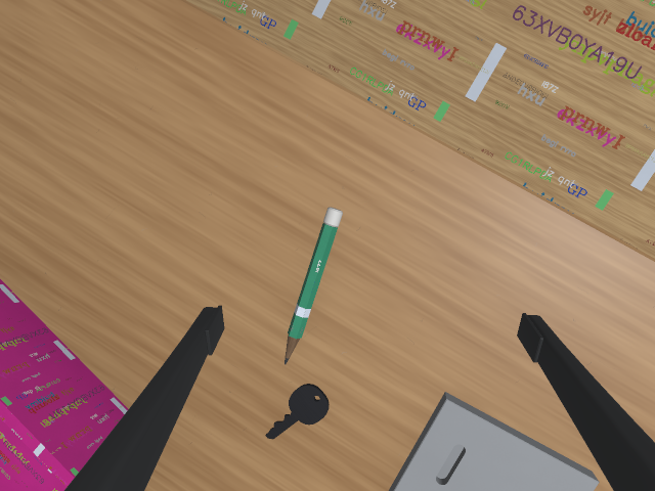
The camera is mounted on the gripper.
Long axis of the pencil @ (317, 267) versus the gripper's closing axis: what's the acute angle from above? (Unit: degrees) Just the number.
73
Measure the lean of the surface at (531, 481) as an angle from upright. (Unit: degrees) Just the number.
90
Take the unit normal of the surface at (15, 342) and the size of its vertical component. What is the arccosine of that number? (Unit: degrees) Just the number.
90
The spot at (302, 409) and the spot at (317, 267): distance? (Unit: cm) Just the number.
10
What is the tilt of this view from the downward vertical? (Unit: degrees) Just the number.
13
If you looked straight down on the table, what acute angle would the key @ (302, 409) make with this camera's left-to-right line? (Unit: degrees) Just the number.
40
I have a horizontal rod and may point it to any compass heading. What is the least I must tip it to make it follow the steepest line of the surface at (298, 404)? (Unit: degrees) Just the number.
0
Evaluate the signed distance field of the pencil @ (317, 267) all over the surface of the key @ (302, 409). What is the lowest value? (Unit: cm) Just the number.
2
